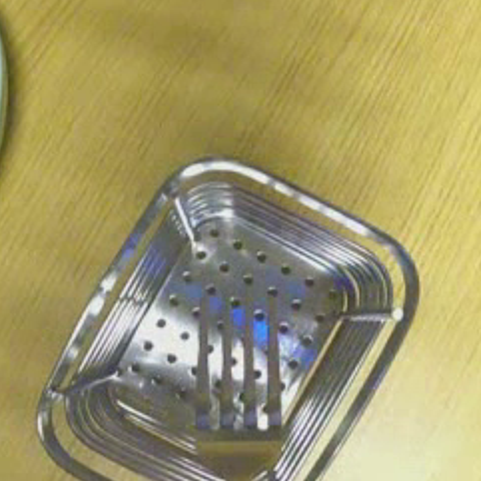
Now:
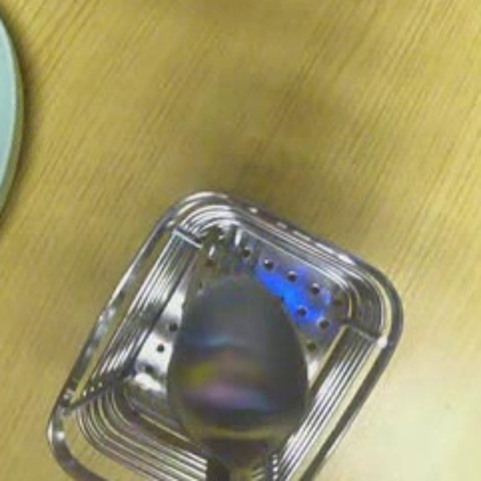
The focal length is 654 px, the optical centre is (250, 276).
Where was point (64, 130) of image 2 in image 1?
[50, 121]
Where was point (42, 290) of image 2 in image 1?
[23, 284]
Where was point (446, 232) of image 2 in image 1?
[439, 225]
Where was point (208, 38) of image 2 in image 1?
[199, 32]
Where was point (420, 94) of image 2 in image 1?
[410, 90]
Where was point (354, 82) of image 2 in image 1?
[344, 78]
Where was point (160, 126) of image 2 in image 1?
[149, 117]
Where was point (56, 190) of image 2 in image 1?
[40, 181]
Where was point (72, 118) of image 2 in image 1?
[59, 109]
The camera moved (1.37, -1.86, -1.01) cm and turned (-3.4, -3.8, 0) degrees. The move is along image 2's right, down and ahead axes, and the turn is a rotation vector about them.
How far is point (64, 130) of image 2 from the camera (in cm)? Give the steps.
Same point in image 1: (50, 121)
Lens distortion: too large to triangulate
Depth ≈ 27.8 cm
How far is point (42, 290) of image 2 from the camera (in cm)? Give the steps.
Same point in image 1: (23, 284)
Lens distortion: too large to triangulate
Depth ≈ 27.6 cm
